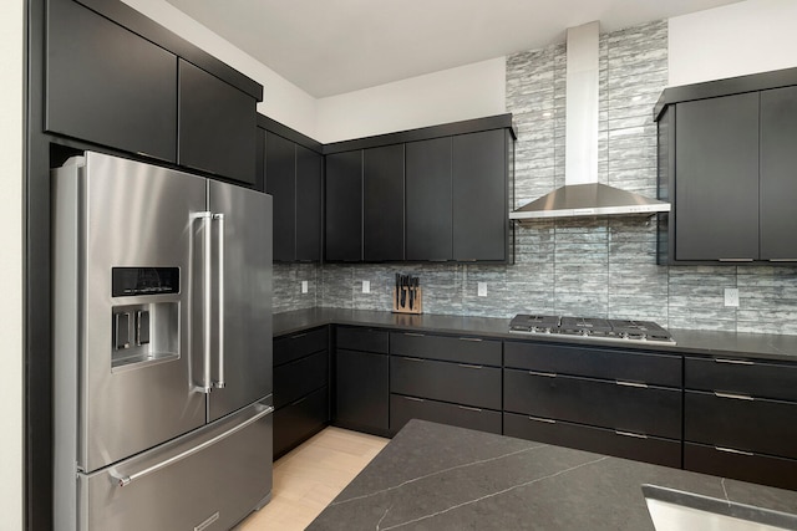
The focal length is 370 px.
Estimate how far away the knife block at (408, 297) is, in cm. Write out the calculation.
Edge pixels: (393, 300), (423, 300)
True size ≈ 27.3 cm
Size in the image = 423 - 393 = 30 px
Distance = focal length · true size / size in the image = 370 · 27.3 / 30 = 336.7 cm
